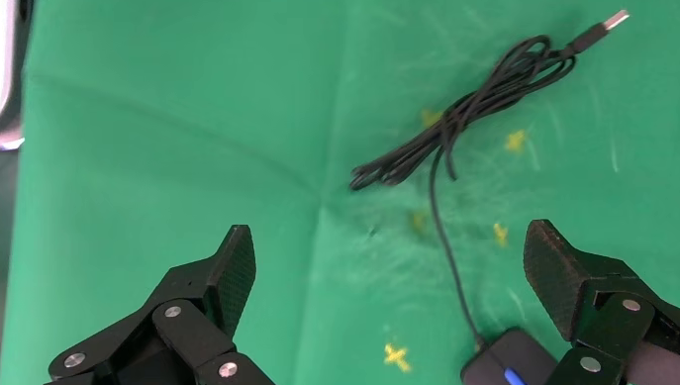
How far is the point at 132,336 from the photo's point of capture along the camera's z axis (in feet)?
0.317

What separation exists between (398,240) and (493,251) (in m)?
0.064

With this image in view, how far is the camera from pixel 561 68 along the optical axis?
0.857ft

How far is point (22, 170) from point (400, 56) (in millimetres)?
221

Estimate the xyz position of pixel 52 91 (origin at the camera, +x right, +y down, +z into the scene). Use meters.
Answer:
(-0.154, -0.054, 0.240)

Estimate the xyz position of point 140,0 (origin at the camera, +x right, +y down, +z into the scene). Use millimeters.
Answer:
(-108, -104, 242)

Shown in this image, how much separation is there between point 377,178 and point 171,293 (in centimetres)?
16.8

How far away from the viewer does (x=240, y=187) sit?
25.6 cm

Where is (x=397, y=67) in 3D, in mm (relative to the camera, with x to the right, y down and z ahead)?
(35, -74, 260)

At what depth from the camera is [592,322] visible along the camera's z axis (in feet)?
0.295

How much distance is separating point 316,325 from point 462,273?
99mm

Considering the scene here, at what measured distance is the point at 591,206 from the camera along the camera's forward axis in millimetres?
282

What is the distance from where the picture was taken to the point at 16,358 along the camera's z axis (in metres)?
0.248

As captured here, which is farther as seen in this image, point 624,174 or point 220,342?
point 624,174

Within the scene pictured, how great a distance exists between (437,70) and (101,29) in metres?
0.189

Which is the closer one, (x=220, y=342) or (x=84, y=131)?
(x=220, y=342)

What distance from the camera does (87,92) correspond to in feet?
0.795

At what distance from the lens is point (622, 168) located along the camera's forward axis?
282mm

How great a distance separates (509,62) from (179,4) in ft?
0.630

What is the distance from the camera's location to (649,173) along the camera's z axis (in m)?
0.285
